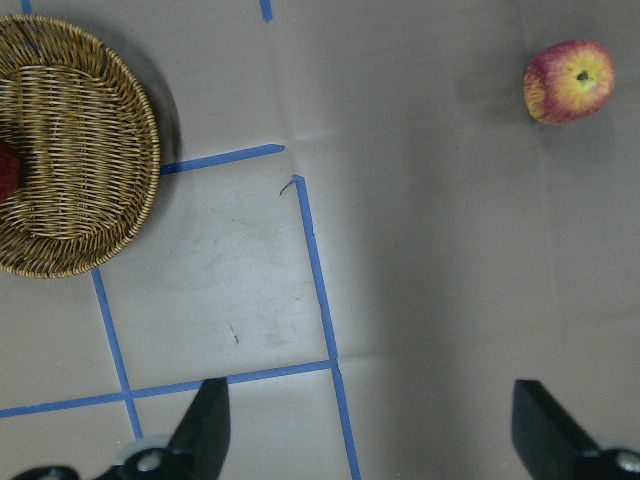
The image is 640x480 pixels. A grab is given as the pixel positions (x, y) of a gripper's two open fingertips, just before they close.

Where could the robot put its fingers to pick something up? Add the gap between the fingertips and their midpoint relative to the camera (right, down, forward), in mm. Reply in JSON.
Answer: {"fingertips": [[552, 33], [574, 131]], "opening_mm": 89, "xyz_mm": [214, -142, 425]}

